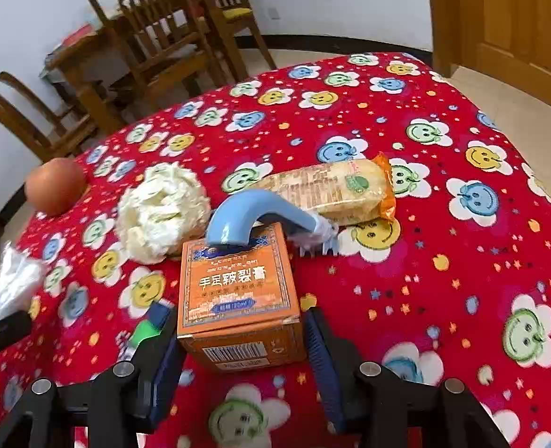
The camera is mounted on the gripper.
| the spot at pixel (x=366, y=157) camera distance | 19.5 cm |
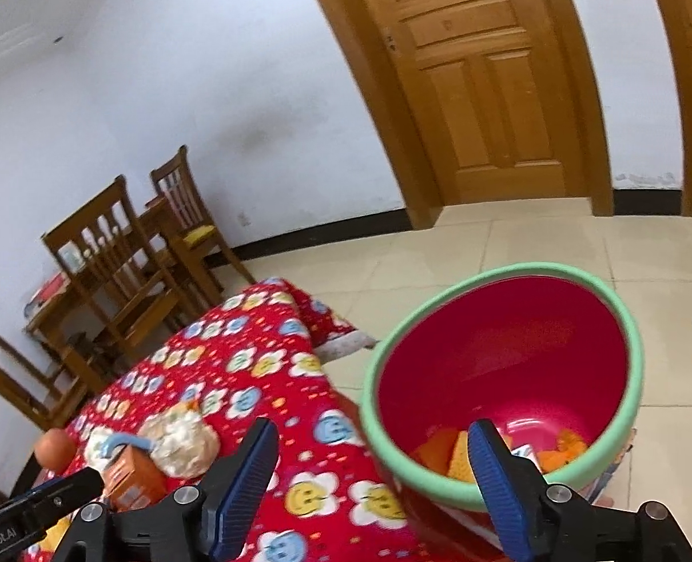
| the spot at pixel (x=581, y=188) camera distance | 139.2 cm |
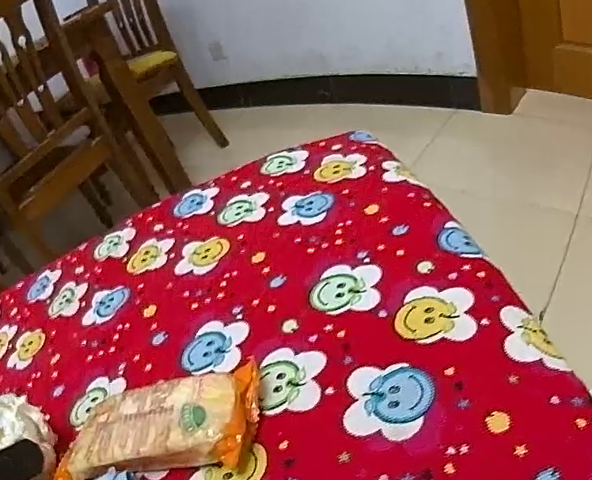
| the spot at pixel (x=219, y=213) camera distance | 35.2 cm |
